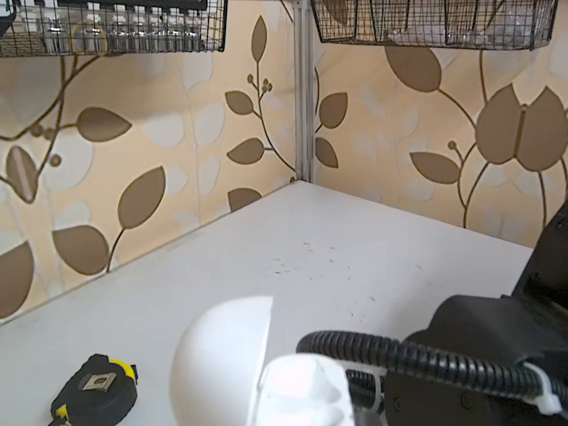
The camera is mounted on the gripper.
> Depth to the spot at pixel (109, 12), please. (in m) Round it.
0.46
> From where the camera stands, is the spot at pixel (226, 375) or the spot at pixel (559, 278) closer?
spot at pixel (226, 375)
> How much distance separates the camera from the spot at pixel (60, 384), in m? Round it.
0.48
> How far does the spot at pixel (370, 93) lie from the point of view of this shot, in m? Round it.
0.88
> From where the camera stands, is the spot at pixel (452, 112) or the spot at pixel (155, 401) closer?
spot at pixel (155, 401)
